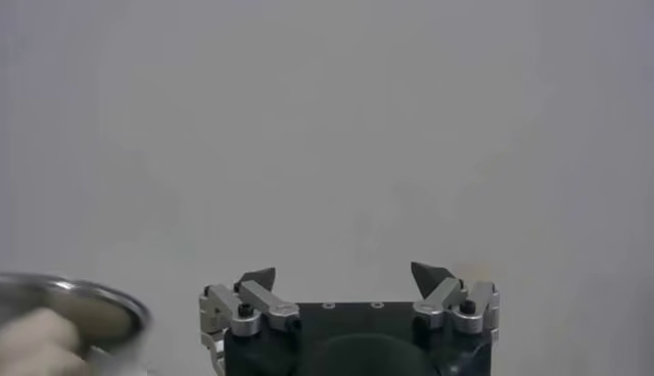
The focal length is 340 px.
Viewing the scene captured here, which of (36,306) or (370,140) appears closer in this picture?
(36,306)

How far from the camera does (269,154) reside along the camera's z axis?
0.65 metres

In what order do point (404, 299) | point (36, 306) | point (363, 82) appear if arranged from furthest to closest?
point (363, 82)
point (404, 299)
point (36, 306)

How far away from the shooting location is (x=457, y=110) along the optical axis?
24.06 inches

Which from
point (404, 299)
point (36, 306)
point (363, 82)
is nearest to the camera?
point (36, 306)

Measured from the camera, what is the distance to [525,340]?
1.823 feet

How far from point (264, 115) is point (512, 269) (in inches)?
20.88

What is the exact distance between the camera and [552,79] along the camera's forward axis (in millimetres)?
595

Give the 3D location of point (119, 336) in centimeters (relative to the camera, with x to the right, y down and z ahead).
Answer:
(-25.6, 17.3, 40.5)

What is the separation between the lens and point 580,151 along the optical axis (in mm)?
578

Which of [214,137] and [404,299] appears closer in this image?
[404,299]

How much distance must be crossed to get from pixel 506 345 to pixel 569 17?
58.8 centimetres

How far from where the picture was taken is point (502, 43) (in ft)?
2.00

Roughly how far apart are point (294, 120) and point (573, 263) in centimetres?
55.2

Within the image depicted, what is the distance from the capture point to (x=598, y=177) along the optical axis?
1.872 ft

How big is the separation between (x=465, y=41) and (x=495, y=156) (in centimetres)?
22.1

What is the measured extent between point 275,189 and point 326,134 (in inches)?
5.61

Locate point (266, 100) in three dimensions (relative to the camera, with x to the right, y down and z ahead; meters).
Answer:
(-0.125, -0.185, 0.665)

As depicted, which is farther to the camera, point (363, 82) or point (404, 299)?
point (363, 82)

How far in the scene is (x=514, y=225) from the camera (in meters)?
0.58

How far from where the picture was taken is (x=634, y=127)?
0.57 meters

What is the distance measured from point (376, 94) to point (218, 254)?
42.9 centimetres

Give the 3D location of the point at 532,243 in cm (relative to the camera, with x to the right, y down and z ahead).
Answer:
(34.7, 8.5, 57.1)
